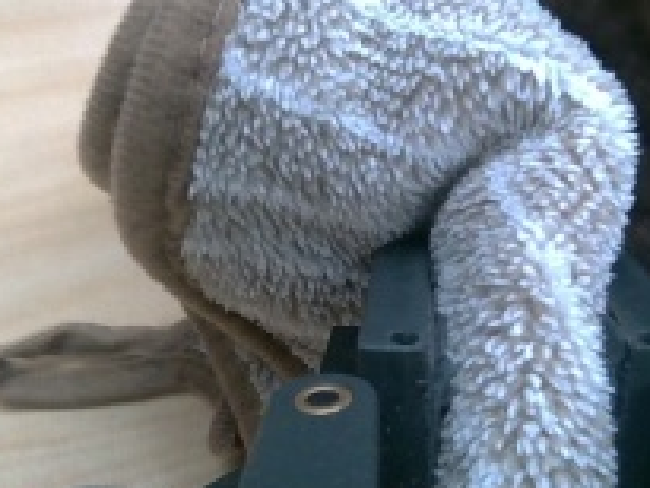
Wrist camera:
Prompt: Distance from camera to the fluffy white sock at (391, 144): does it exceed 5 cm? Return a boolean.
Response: True

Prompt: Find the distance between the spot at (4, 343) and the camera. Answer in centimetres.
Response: 16.4 cm.

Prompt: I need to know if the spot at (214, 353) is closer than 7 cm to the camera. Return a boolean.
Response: False

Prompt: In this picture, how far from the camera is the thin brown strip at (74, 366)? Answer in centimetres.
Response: 16.2 cm.

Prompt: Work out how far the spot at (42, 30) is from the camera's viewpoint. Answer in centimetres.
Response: 24.1 cm.

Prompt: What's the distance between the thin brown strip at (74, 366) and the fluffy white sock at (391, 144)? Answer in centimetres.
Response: 10.4 cm.

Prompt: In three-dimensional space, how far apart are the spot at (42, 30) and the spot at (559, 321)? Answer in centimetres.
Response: 21.8 cm.

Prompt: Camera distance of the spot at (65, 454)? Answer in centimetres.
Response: 14.9 cm.

